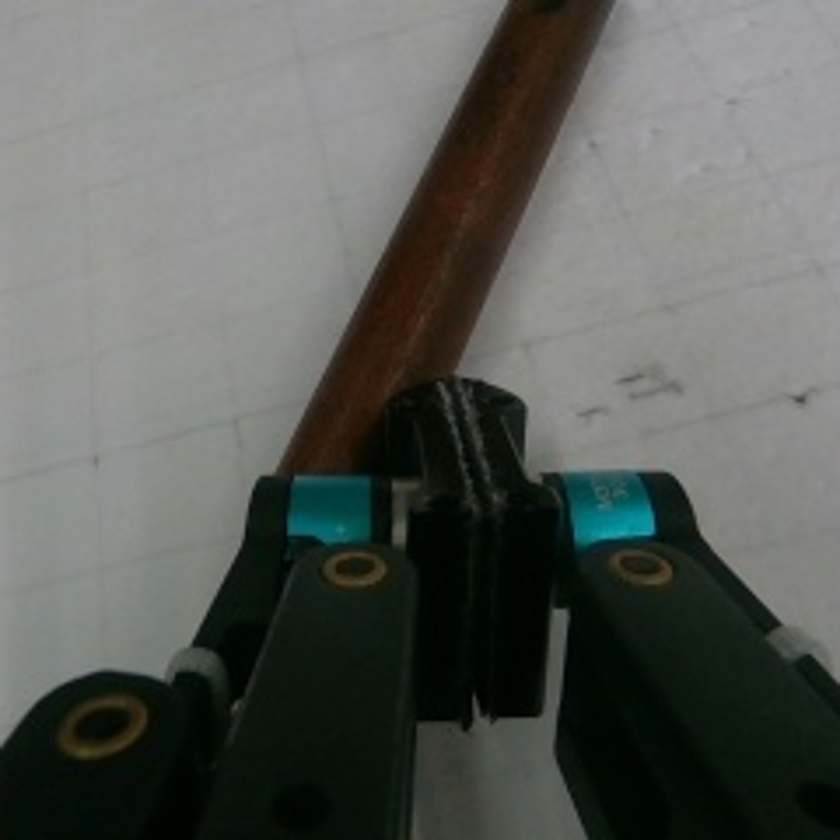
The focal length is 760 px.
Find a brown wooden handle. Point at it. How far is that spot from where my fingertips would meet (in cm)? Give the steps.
Where the fingertips would meet: pixel (430, 463), depth ≈ 11.2 cm
Brown wooden handle: pixel (404, 341), depth ≈ 9.4 cm
Forward = object depth - fingertip depth = 9.4 - 11.2 = -1.8 cm
Right of the fingertips ≈ -0.5 cm
Down from the fingertips ≈ -1.6 cm
Straight-line distance = √(forward² + right² + down²) = √((-1.8)² + (-0.5)² + (-1.6)²) = 2.5 cm
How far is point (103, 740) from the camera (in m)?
0.053
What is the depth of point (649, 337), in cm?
11.8
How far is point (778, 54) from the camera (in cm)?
13.7
